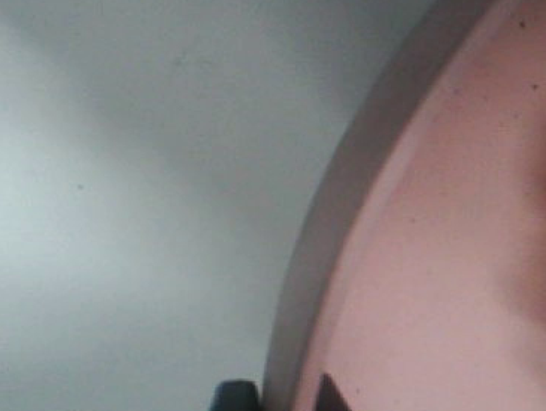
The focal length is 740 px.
From where the camera stands, is point x=212, y=192 or the plate located at x=499, y=281 closer?
=> The plate located at x=499, y=281.
Which one is closer to the lens, point x=257, y=320 or point x=449, y=323, in this image?
=> Point x=449, y=323.
In three-dimensional space, how far apart are the plate located at x=499, y=281 and point x=93, y=342, in cm?
=> 12.3 cm.
